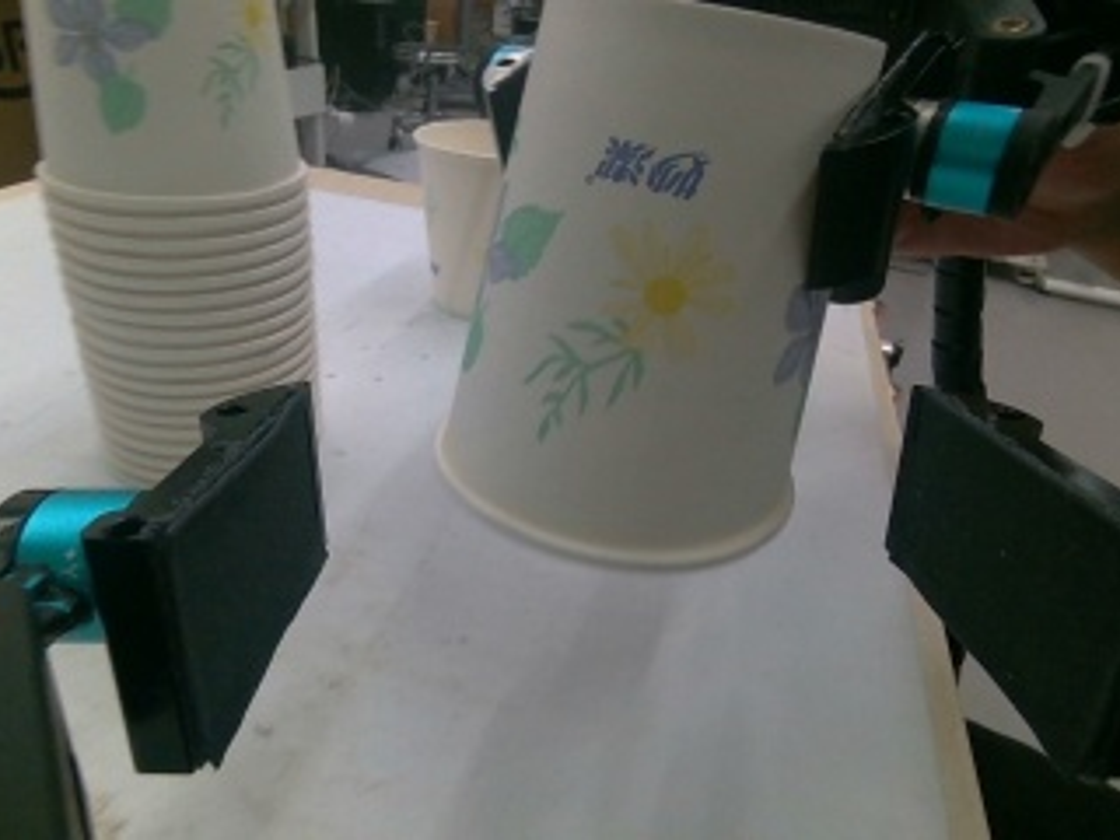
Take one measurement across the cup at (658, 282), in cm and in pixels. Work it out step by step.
Real size ~ 5.3 cm
Opposite edges: (491, 249), (821, 315)
Size in pixels = sqrt((821 - 491)**2 + (315 - 249)**2) = 337 px
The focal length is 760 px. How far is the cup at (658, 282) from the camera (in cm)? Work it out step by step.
Distance = focal length * real size / size in pixels = 760 * 5.3 / 337 = 12.0 cm
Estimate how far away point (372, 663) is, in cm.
19.4
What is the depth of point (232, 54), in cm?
19.1
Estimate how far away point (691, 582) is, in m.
0.230
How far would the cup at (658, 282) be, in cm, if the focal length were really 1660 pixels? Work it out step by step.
Distance = focal length * real size / size in pixels = 1660 * 5.3 / 337 = 26.1 cm
